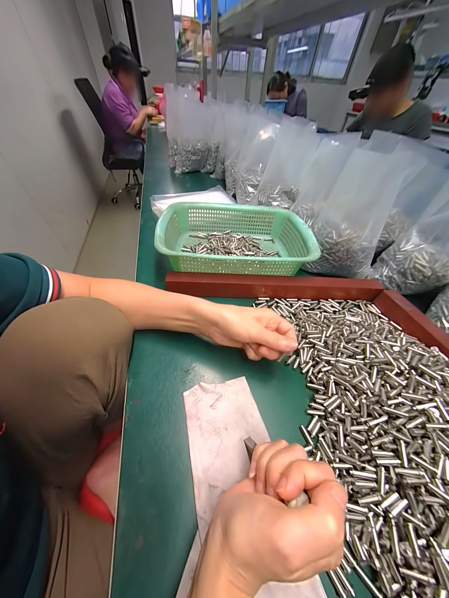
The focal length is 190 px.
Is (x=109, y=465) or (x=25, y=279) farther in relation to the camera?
(x=109, y=465)

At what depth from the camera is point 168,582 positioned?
0.493ft

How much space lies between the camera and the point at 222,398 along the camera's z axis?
240 mm

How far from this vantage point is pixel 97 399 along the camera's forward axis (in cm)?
20.8

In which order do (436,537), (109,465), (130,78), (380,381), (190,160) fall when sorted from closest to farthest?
(436,537) < (380,381) < (109,465) < (190,160) < (130,78)

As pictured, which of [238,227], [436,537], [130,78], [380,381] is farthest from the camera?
[130,78]

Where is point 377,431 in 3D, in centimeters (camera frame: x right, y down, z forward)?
(16.1, 14.0, 20.3)

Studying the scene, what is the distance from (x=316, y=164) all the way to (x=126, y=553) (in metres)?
0.624

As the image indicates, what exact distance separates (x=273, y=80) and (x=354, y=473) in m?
2.339

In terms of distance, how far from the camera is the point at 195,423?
22.0cm

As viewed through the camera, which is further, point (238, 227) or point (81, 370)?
point (238, 227)

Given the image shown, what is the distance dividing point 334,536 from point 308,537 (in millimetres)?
13

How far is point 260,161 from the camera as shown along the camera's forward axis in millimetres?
576

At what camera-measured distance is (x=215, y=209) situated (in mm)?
458

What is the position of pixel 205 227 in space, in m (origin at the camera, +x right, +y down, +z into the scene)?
(-0.047, -0.181, 0.484)

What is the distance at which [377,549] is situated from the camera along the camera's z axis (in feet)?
0.518

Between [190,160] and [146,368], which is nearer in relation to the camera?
[146,368]

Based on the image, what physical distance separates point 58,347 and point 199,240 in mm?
351

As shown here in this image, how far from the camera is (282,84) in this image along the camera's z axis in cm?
155.4

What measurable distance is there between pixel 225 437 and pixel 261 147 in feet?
2.266

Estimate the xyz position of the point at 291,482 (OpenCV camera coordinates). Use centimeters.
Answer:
(4.6, 12.7, 13.3)

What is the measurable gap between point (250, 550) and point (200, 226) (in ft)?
1.639

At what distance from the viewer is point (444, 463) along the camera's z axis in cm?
17.5
